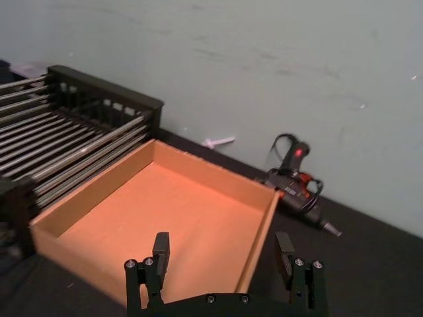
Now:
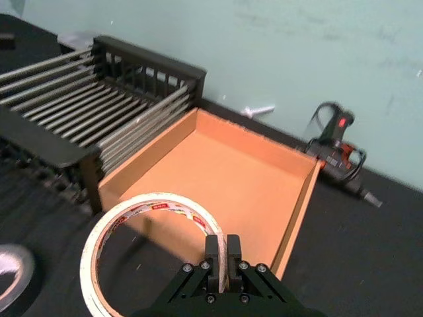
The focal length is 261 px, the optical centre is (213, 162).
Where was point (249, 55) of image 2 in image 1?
[207, 88]
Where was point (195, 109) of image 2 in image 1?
[153, 140]
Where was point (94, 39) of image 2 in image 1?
[49, 68]
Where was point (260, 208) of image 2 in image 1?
[217, 243]
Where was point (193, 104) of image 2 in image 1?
[151, 135]
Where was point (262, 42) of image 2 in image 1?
[220, 76]
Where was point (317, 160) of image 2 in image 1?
[276, 190]
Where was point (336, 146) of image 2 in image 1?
[295, 175]
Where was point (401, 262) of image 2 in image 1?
[363, 294]
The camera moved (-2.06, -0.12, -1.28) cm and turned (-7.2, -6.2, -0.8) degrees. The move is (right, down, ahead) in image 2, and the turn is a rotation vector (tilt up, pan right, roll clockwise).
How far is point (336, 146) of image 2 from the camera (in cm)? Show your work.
In image 1: (295, 175)
Lens distortion: small
With the camera's turn undone = (295, 175) rotated by (7.2, 6.2, 0.8) degrees = (327, 143)
Shift in x = 327 − 336 = -9 px, too small to triangulate
Estimated depth ≈ 36.3 cm
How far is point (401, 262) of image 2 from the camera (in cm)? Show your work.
In image 1: (363, 294)
Lens distortion: small
With the camera's turn undone = (363, 294) rotated by (7.2, 6.2, 0.8) degrees = (392, 265)
Shift in x = 392 − 401 = -9 px, too small to triangulate
Estimated depth ≈ 29.7 cm
